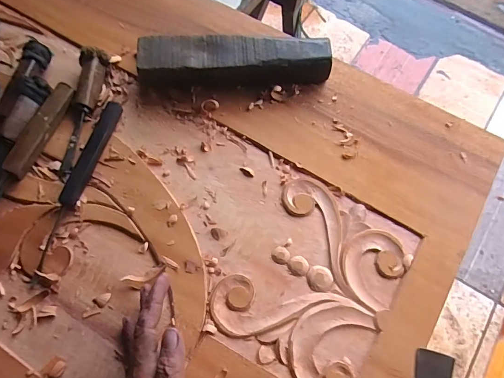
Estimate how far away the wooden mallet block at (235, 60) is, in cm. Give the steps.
Endpoints: (136, 58), (333, 58)
True size ≈ 27.2 cm
Apparent size = 333 - 136 = 197 px
Focal length ≈ 370 px
Distance from the camera = focal length * true size / apparent size = 370 * 27.2 / 197 = 51.1 cm
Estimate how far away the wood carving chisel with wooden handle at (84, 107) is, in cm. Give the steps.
Endpoints: (91, 47), (67, 179)
True size ≈ 17.8 cm
Apparent size = sqrt((91 - 67)^2 + (179 - 47)^2) = 134 px
Distance from the camera = focal length * true size / apparent size = 370 * 17.8 / 134 = 49.1 cm
